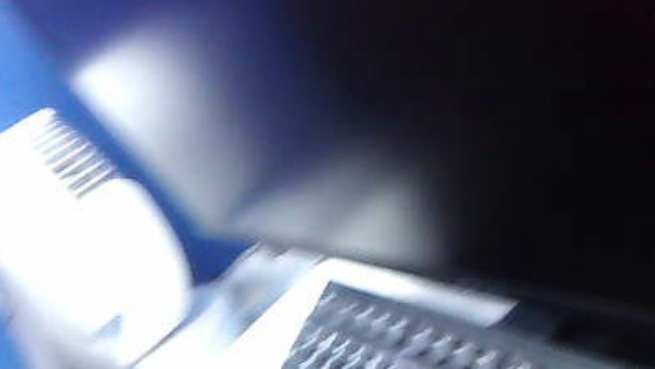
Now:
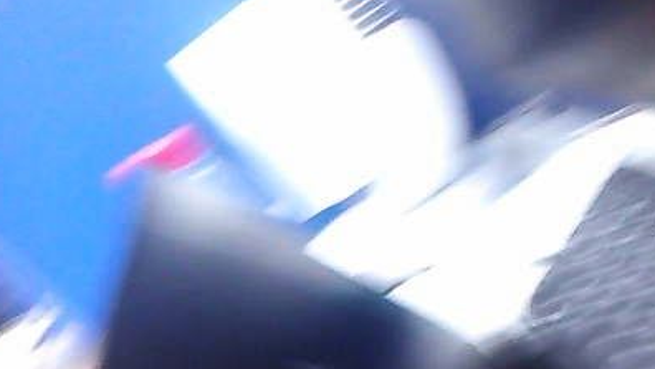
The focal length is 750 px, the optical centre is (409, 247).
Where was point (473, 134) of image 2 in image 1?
[197, 282]
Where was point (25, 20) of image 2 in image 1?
out of view
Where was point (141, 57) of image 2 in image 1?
out of view
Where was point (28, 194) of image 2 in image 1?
out of view
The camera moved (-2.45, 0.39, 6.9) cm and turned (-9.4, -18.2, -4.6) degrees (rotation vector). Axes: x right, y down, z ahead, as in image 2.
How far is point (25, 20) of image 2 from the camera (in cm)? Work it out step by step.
Match in image 1: out of view, so can't triangulate
Depth by eye ~ 70.7 cm
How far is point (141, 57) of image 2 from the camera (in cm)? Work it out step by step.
Match in image 1: out of view, so can't triangulate
Depth by eye ~ 74.7 cm
